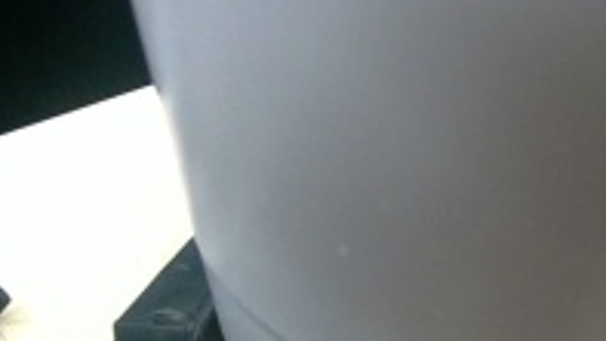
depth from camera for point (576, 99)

0.038 m

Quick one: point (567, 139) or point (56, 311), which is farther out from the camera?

Point (56, 311)

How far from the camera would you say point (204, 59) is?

0.051 m

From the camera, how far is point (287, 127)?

0.049 m

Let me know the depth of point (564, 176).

0.041 m

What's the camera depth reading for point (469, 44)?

0.038 m

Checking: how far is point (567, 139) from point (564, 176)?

0.003 m

